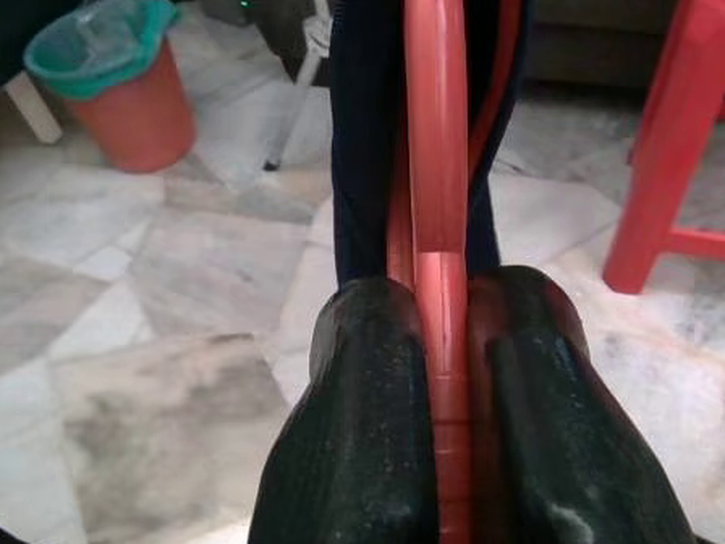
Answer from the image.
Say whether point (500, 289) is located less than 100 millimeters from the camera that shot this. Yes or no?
Yes
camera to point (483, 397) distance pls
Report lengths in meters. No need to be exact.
0.07 meters
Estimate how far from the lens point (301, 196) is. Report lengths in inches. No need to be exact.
49 inches
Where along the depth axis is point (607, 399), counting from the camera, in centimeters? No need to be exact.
7 centimeters
